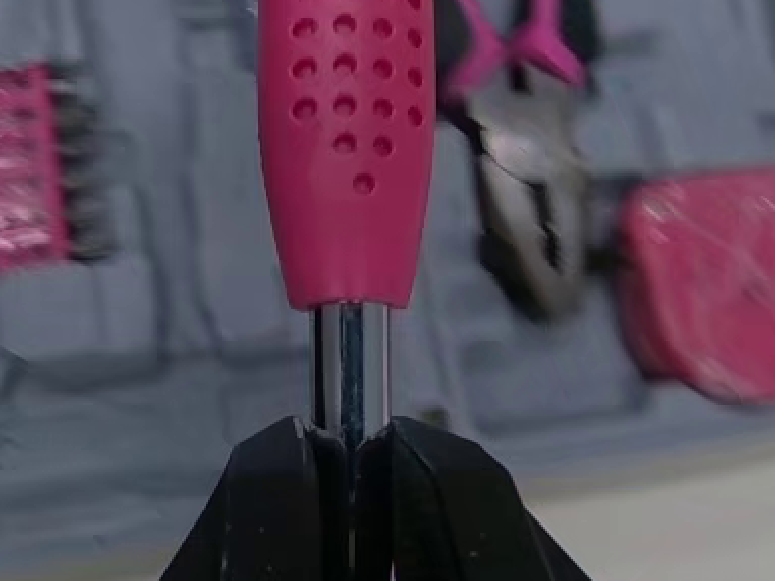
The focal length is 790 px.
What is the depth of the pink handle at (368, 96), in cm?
10.2
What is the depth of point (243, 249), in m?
0.177
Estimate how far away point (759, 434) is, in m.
0.200
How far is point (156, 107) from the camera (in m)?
0.180
